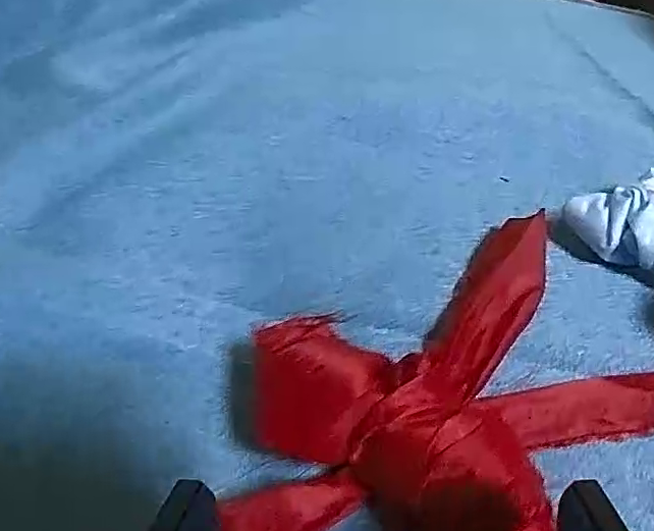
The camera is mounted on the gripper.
Give the 3D distance separating the white crumpled wad at (643, 231) and the knotted red ribbon at (436, 433). No need to be exact.
Answer:
5in
Relative to the camera, is the knotted red ribbon at (436, 433) farther off than the blue blanket at (28, 240)? (Y/N)
Answer:
N
Which is the more distant of the spot at (69, 23) and the white crumpled wad at (643, 231)?
Answer:
the spot at (69, 23)
Determine the additional camera distance of the spot at (441, 194) over the spot at (256, 289). No need to be exact.
Answer:
2in
Quick check: how far is the spot at (256, 289) from the blue blanket at (28, 240)? No need to be exact.
Answer:
4in
Estimate the camera's range to the spot at (362, 20). No need to be exact.
Answer:
17in
Which lies at the greater depth: the spot at (546, 459) or the spot at (297, 190)?
Answer:
the spot at (297, 190)
Depth of the spot at (8, 389) from the viewer? No need to be exact.
Answer:
7in
